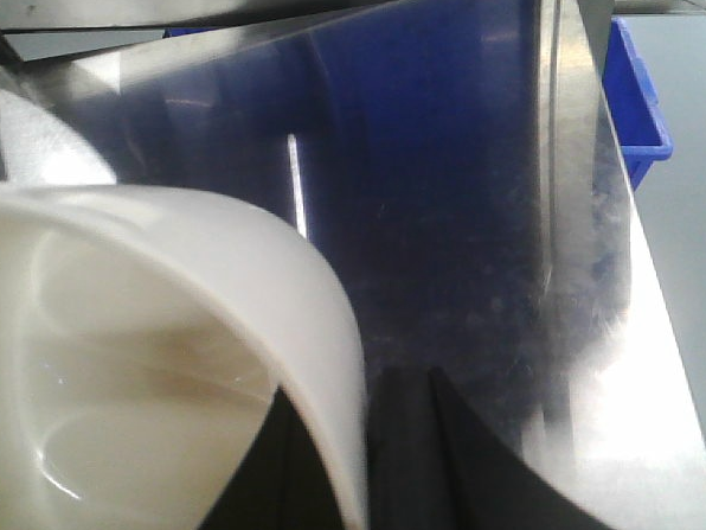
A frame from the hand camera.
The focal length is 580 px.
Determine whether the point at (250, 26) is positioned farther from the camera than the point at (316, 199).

yes

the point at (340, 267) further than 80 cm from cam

no

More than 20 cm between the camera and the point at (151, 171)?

yes

